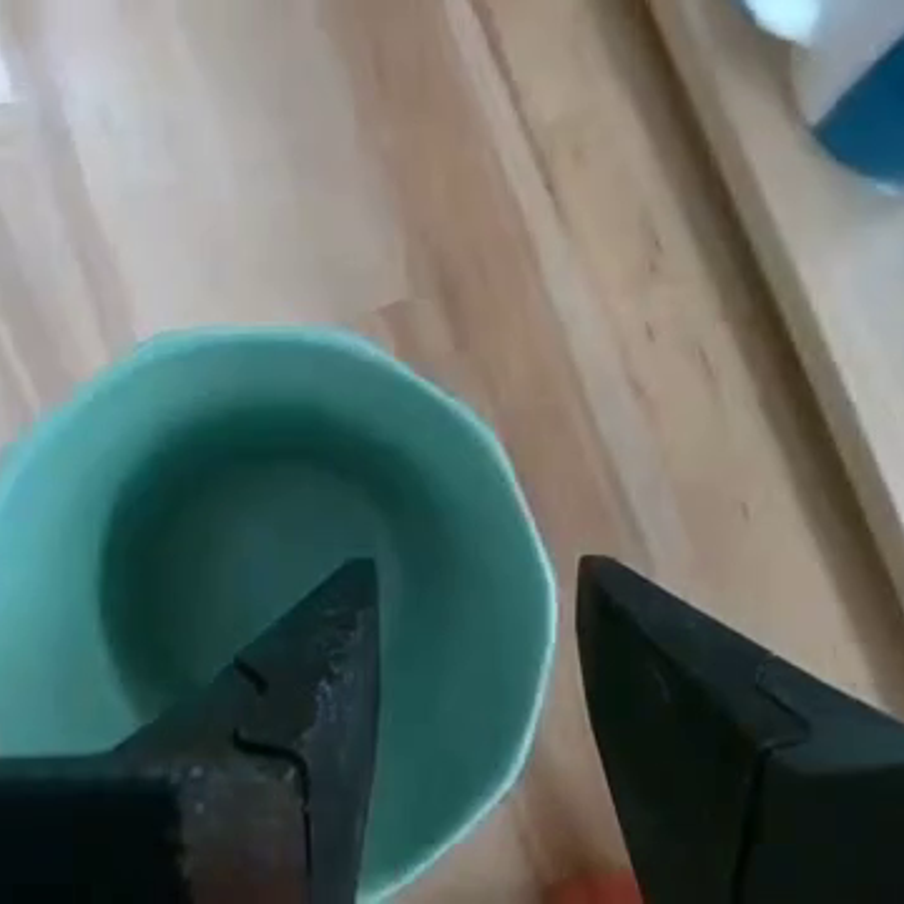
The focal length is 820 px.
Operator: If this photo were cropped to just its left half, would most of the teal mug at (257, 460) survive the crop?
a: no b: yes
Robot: b
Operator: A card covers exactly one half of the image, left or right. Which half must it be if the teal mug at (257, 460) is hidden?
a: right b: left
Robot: b
